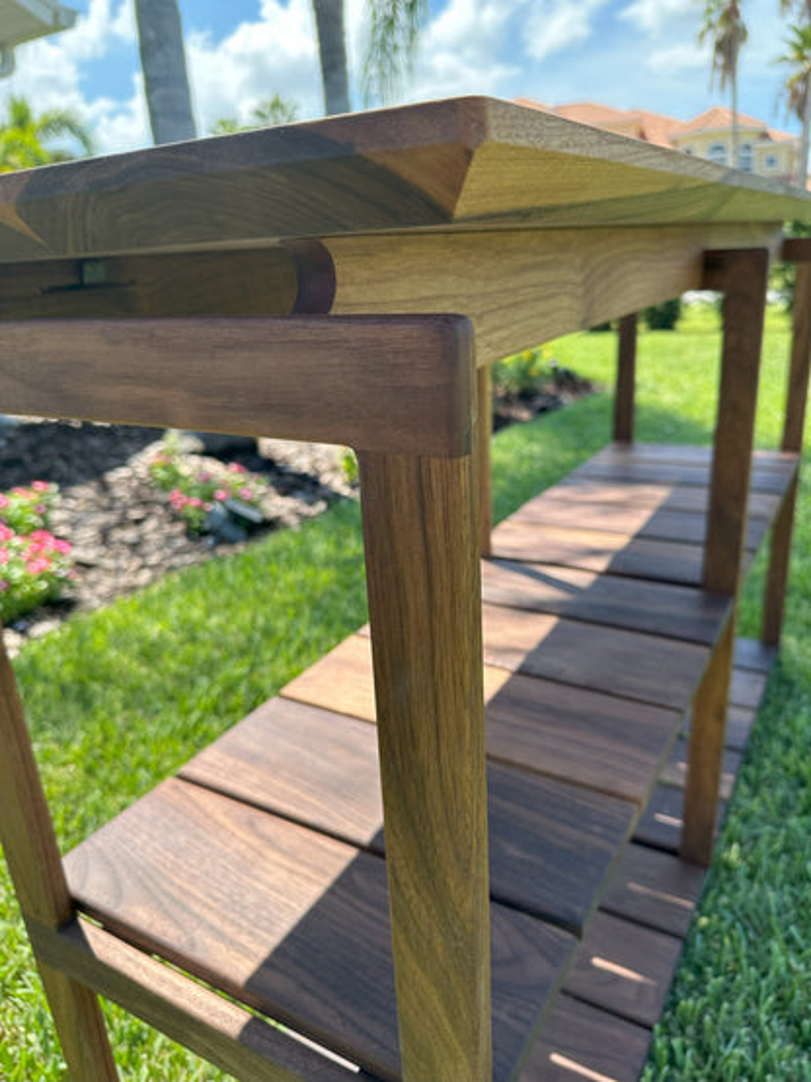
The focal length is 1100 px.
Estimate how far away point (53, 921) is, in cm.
89.4
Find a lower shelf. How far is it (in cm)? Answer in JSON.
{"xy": [552, 811], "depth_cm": 95.2}
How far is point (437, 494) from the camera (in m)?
0.585
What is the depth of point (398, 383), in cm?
57.3
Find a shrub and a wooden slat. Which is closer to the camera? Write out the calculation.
Shrub: at (207, 488), depth ≈ 268.6 cm
Wooden slat: at (347, 804), depth ≈ 100.1 cm
Compare the depths: 100.1 < 268.6
Answer: wooden slat
